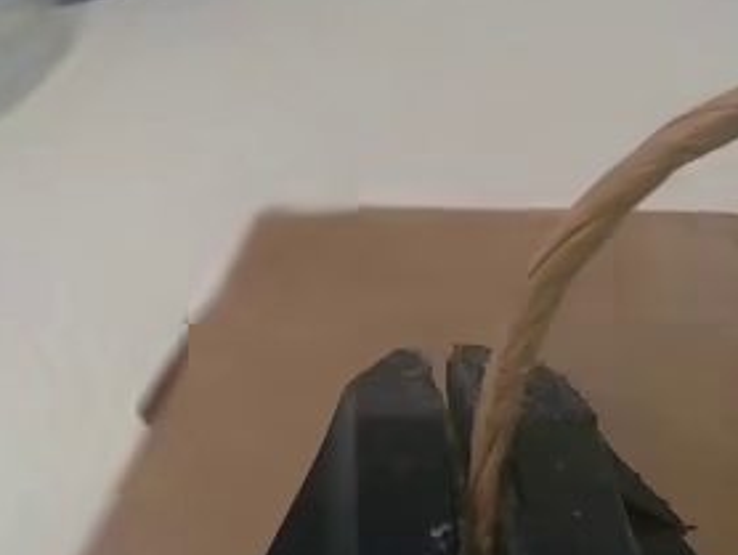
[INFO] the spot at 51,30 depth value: 64.0 centimetres.
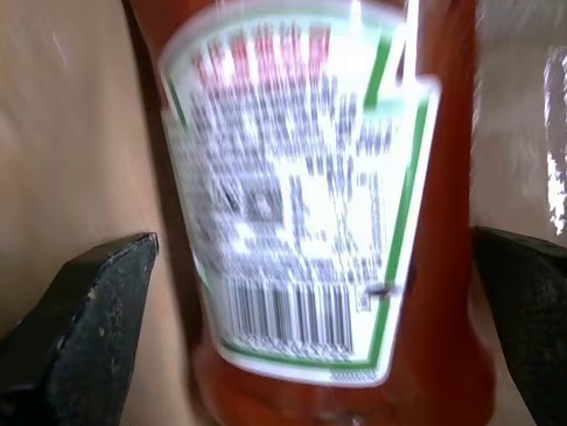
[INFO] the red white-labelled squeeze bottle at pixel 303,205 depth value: 7.3 centimetres.
